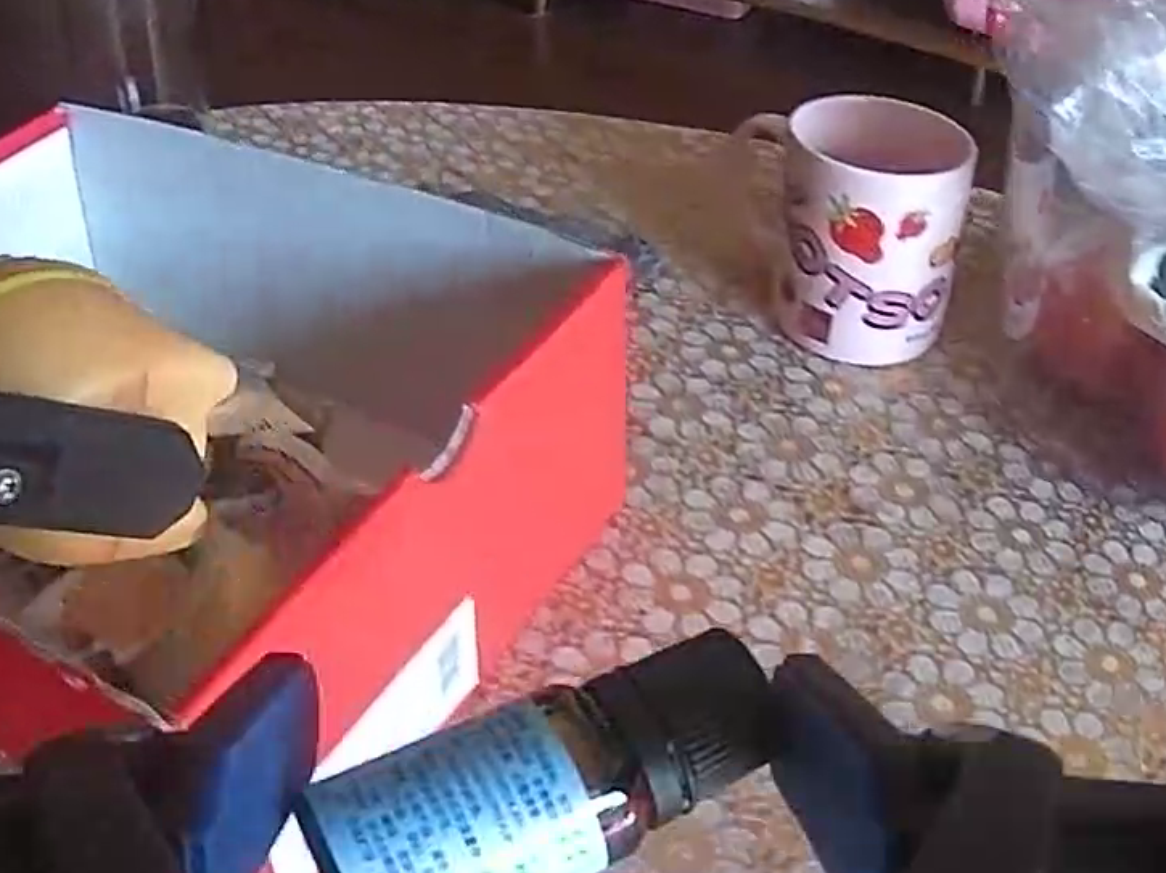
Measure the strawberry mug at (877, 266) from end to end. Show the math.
Actual size ~ 12.0 cm
Opposite edges: (849, 95), (893, 363)
Apparent size = sqrt((893 - 849)**2 + (363 - 95)**2) = 272 px
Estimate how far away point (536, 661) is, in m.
0.38
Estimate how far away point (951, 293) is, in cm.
54.8
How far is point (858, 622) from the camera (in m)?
0.39
